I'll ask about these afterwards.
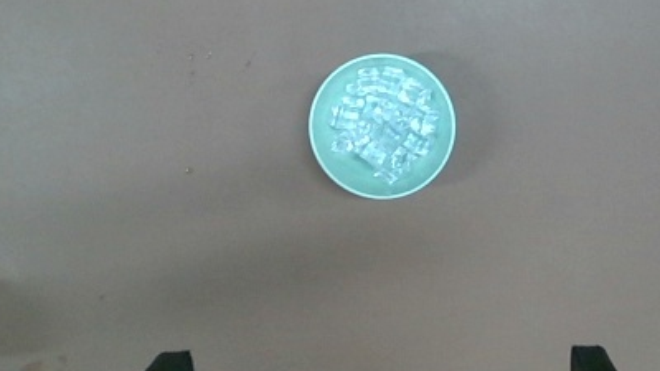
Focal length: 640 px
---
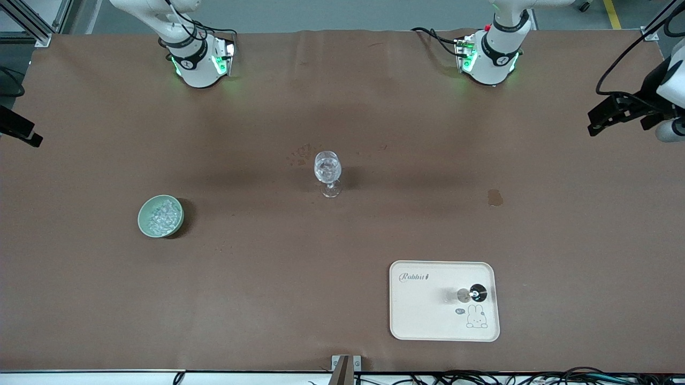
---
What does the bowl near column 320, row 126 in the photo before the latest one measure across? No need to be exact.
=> 14 centimetres.
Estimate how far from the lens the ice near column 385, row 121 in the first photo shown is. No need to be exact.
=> 61 centimetres.
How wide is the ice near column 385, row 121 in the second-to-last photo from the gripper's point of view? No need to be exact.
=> 10 centimetres.
